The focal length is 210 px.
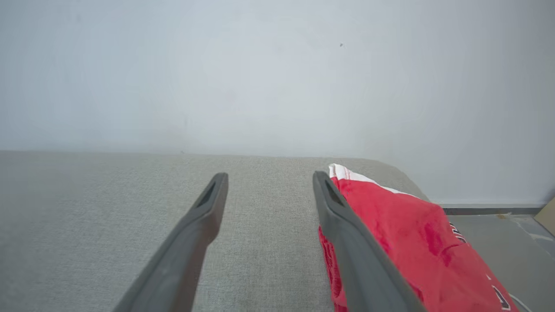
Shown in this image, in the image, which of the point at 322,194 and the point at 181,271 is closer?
the point at 181,271

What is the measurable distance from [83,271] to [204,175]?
213 mm

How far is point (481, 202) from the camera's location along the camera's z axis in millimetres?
743

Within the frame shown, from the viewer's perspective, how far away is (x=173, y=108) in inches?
21.54

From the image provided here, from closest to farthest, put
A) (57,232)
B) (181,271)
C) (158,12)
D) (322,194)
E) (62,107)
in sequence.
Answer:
(181,271) < (322,194) < (57,232) < (158,12) < (62,107)

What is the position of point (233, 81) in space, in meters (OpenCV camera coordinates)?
(-0.107, -0.222, 0.516)

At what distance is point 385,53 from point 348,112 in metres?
0.154

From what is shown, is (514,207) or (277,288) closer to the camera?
(277,288)

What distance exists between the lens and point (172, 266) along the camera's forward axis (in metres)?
0.063

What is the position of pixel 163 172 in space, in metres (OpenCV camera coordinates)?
(-0.216, -0.001, 0.401)

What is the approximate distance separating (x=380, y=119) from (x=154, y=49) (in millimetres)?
582

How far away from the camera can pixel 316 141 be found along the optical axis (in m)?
0.606

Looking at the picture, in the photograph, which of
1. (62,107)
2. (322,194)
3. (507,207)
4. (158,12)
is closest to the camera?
(322,194)

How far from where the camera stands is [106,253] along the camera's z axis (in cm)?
25.0

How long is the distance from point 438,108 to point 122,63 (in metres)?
0.800

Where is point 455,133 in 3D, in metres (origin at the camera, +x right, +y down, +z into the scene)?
(0.510, -0.115, 0.599)

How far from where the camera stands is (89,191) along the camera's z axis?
1.126 ft

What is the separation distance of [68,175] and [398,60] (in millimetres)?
738

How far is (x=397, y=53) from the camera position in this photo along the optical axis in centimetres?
48.9

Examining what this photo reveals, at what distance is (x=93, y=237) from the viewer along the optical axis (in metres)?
0.267

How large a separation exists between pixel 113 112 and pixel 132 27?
0.712ft

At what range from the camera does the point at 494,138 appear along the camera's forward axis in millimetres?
608

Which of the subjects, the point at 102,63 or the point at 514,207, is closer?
the point at 102,63
